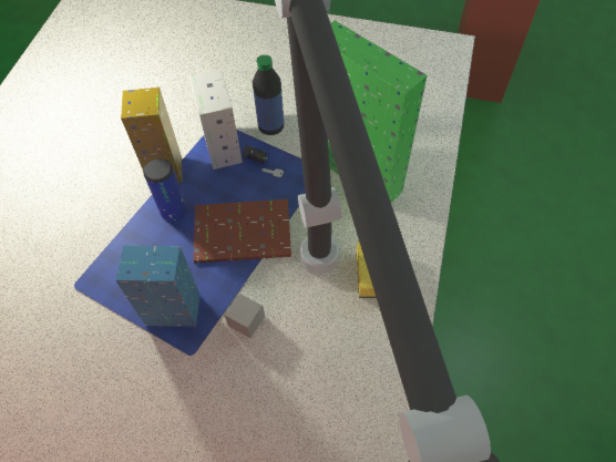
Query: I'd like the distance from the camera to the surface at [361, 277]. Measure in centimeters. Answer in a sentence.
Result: It's roughly 102.0 centimeters from the lens.
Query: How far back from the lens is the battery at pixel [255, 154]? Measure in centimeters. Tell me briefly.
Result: Depth: 118.6 centimeters.
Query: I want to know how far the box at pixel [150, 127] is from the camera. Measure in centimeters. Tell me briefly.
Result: About 103.7 centimeters.
